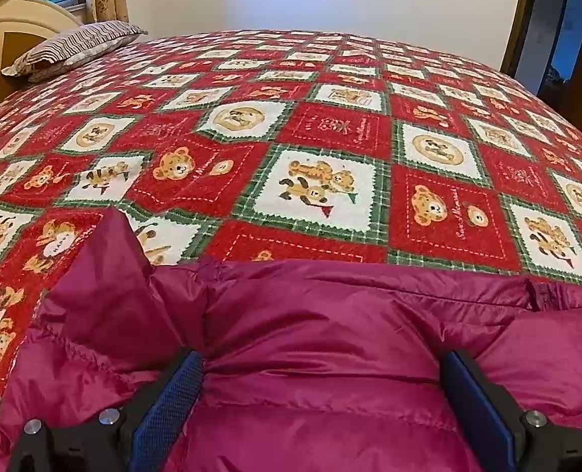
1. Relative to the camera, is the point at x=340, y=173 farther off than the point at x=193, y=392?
yes
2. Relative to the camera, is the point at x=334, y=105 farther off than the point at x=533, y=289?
yes
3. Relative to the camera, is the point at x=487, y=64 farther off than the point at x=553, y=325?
yes
